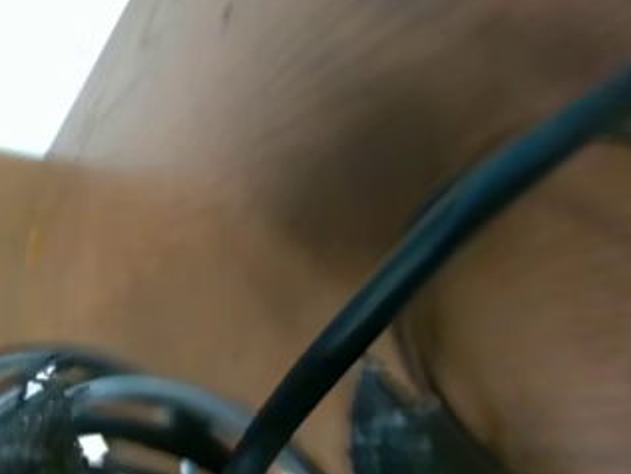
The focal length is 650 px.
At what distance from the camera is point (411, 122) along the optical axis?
27.3 cm

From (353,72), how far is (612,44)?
12.9 cm

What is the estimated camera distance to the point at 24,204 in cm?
100.2

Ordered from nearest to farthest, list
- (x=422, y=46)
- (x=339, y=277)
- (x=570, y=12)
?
(x=570, y=12) < (x=422, y=46) < (x=339, y=277)

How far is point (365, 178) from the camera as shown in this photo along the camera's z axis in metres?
0.29

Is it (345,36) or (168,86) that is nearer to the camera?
(345,36)

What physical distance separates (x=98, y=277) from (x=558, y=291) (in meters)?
0.52

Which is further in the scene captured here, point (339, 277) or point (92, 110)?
point (92, 110)

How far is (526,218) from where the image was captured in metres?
0.22

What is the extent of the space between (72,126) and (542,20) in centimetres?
75.5

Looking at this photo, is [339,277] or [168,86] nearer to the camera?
[339,277]

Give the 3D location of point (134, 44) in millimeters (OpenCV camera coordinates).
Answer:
(-189, -202, 648)

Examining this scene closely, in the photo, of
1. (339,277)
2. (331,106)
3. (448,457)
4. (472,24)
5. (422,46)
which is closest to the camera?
(448,457)

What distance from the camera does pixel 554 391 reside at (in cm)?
20.7

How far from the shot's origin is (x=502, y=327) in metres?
0.22

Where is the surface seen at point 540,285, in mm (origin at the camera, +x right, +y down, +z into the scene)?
(67, 14, 214)

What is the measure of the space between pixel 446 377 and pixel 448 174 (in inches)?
2.89

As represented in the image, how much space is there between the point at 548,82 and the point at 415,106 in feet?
0.20

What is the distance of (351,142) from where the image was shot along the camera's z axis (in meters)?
0.31

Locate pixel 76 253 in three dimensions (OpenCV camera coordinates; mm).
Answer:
(-282, 21, 732)

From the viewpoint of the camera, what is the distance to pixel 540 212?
8.55 inches

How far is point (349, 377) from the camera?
0.936 feet

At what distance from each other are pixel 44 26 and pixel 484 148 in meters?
0.67
